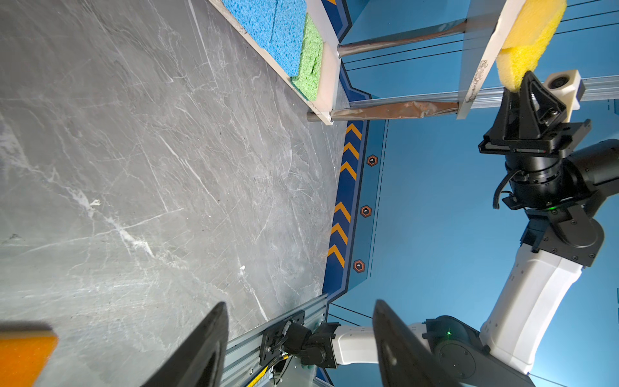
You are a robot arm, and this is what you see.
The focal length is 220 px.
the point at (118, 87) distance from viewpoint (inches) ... 8.7
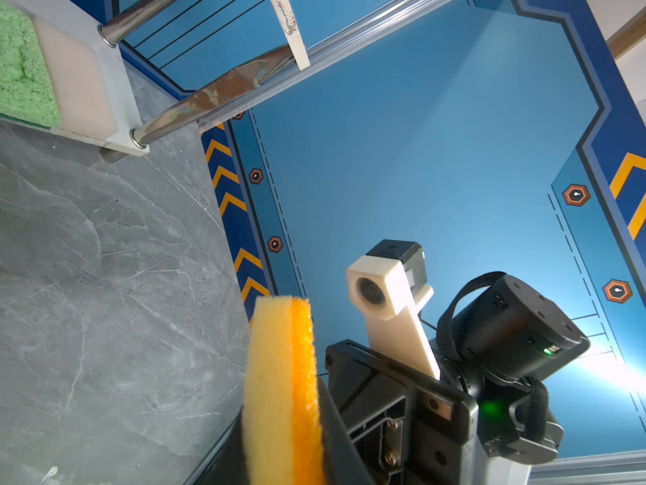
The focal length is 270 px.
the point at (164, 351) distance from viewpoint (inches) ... 16.0
